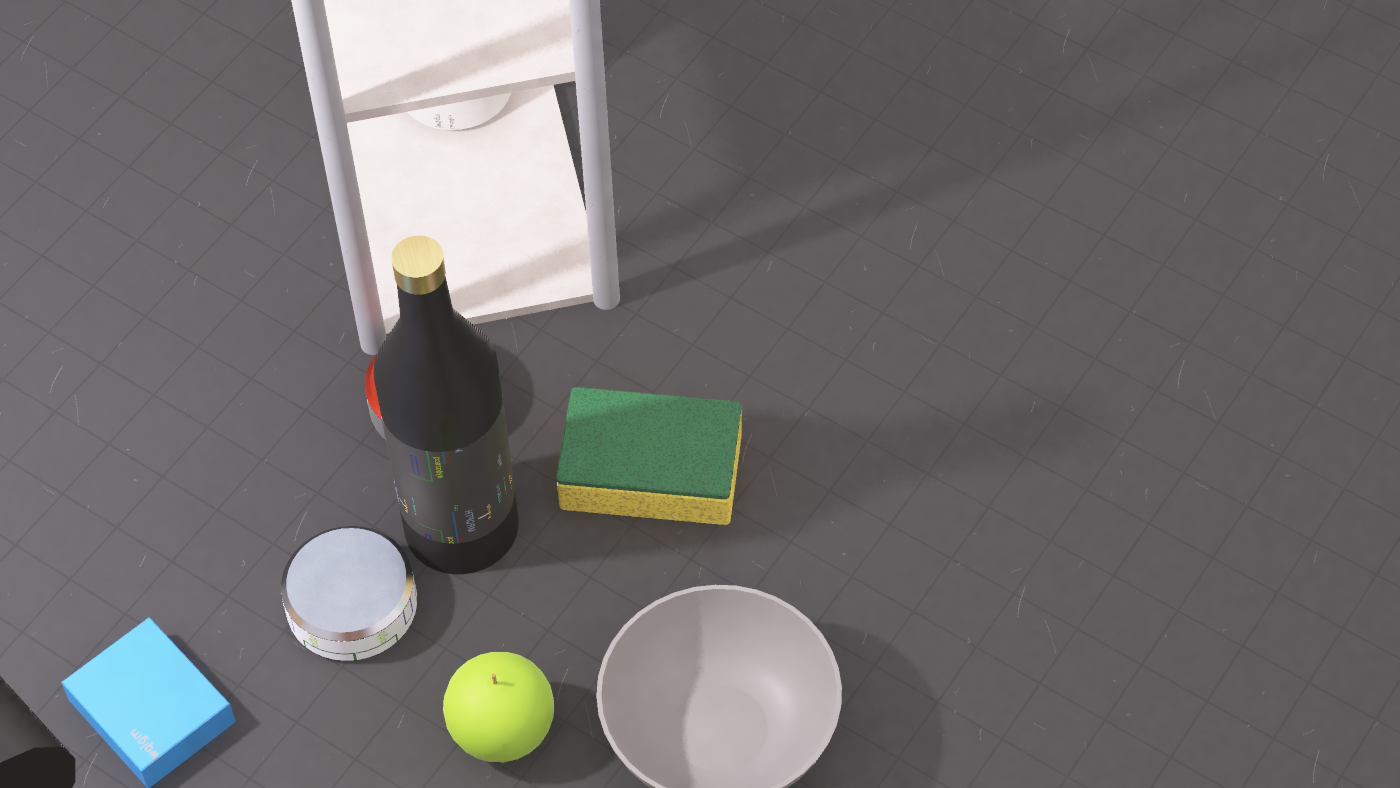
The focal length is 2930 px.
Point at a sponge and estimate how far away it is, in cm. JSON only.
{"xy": [649, 455], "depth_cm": 191.8}
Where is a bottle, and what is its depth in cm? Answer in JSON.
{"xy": [444, 422], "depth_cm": 176.4}
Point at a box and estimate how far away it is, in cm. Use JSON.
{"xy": [148, 702], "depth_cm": 183.8}
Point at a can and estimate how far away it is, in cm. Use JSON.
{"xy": [349, 593], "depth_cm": 186.9}
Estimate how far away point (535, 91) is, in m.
2.128
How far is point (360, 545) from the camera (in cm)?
188.9
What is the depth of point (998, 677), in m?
1.868
